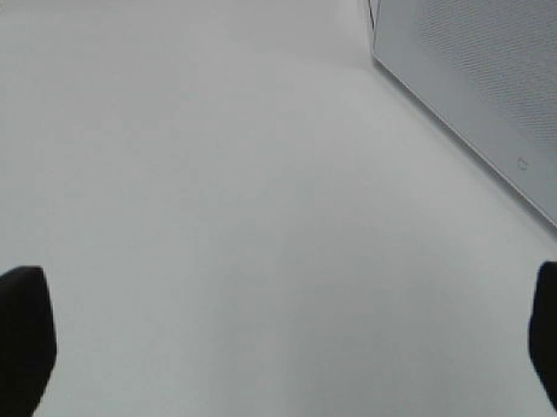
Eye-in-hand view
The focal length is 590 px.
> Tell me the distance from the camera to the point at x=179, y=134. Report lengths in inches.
Estimated at 18.9 in.
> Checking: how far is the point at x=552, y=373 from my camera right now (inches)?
It's 4.6 in away.
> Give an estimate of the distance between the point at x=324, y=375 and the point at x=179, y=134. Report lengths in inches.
It comes to 8.9 in.
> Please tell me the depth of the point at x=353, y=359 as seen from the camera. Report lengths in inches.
The camera is 14.3 in from the point at x=353, y=359.
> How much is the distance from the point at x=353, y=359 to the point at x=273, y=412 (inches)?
The distance is about 2.2 in.
